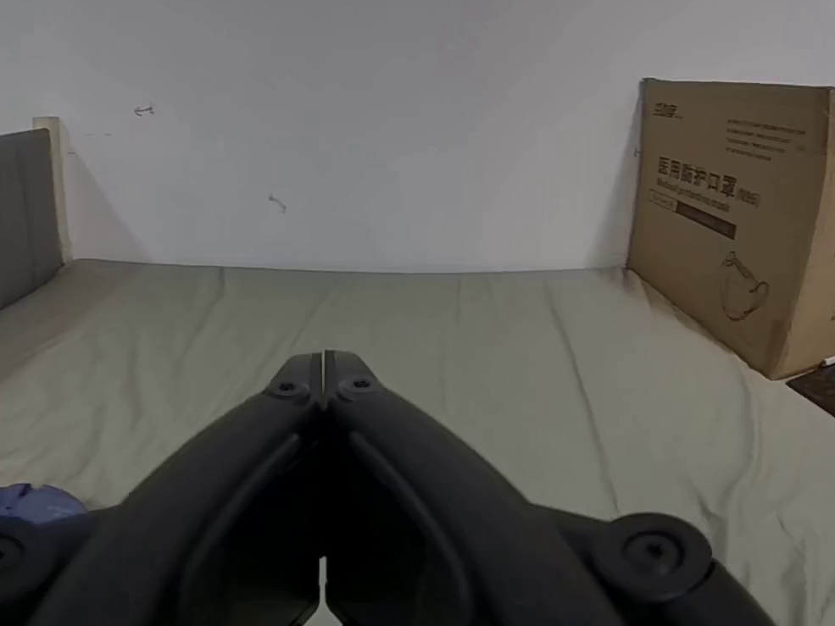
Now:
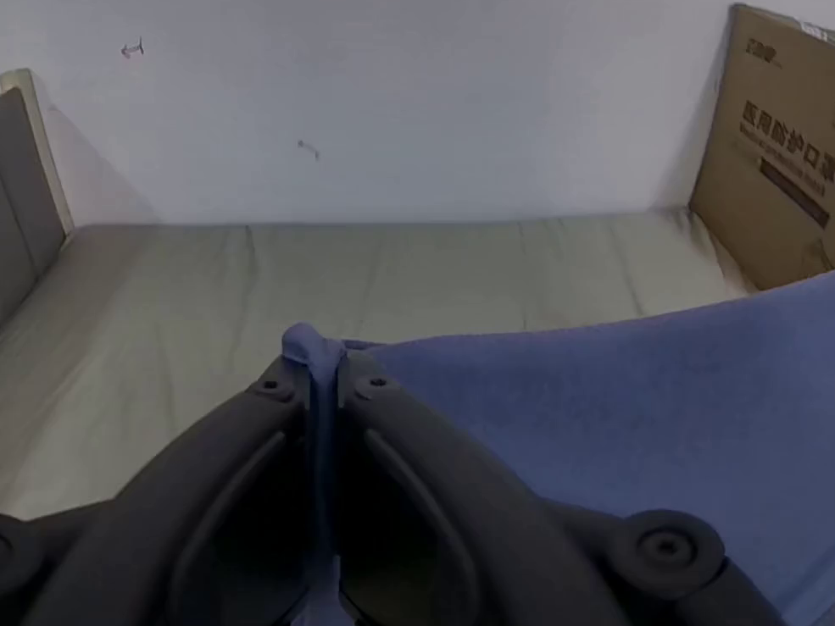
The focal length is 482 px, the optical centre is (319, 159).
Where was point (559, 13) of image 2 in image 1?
[483, 93]
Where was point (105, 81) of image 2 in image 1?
[118, 134]
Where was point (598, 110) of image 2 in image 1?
[524, 176]
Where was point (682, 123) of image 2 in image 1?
[606, 187]
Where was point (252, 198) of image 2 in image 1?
[226, 245]
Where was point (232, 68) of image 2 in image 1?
[221, 131]
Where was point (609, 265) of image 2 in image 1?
[537, 302]
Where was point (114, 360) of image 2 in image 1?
[90, 336]
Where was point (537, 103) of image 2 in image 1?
[469, 169]
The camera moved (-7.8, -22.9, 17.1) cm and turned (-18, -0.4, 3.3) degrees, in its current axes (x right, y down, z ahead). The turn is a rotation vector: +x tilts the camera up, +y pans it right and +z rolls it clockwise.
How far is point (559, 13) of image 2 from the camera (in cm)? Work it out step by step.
Same point in image 1: (483, 93)
Lens distortion: too large to triangulate
Depth by eye ~ 80.4 cm
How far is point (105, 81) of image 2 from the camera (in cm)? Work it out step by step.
Same point in image 1: (118, 134)
Lens distortion: too large to triangulate
Depth by eye ~ 90.9 cm
